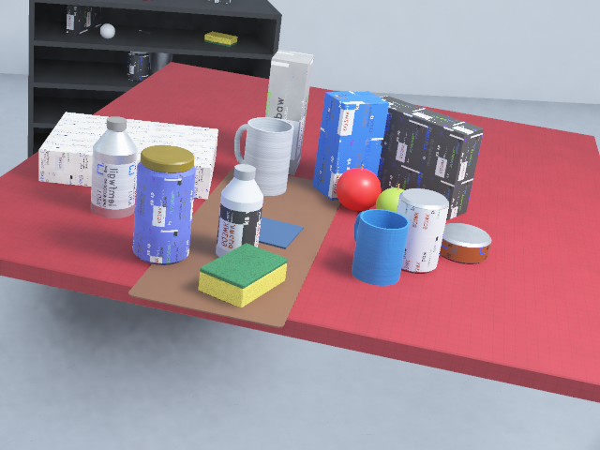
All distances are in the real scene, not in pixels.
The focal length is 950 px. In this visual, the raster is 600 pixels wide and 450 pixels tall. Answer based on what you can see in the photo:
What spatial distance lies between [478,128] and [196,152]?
0.476 meters

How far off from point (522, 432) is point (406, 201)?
1.122 meters

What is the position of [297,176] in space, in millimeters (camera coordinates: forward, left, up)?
(1721, 4, 87)

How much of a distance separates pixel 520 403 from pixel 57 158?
1405 mm

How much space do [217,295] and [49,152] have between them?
0.453m

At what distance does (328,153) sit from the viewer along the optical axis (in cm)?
162.2

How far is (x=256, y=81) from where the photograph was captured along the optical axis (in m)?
2.274

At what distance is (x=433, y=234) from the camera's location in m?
1.386

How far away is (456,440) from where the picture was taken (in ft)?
7.305

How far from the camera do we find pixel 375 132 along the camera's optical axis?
5.298ft

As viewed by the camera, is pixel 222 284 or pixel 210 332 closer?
pixel 222 284

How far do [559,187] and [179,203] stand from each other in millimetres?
865

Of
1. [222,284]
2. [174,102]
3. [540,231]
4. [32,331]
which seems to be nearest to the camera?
[222,284]

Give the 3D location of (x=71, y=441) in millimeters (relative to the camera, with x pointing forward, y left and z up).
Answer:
(2051, 493, -467)

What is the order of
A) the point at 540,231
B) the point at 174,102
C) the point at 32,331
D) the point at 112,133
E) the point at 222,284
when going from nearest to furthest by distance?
the point at 222,284
the point at 112,133
the point at 540,231
the point at 174,102
the point at 32,331

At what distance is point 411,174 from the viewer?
1.642 meters

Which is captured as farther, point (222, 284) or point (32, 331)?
point (32, 331)

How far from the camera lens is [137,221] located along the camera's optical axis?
131.7 centimetres

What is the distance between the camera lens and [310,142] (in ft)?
6.261

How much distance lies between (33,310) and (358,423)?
926 millimetres

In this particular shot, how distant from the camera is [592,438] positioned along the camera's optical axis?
230.3cm

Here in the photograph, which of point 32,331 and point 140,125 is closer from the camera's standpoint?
point 140,125

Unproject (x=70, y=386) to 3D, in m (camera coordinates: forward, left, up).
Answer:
(2.233, 0.539, -0.380)
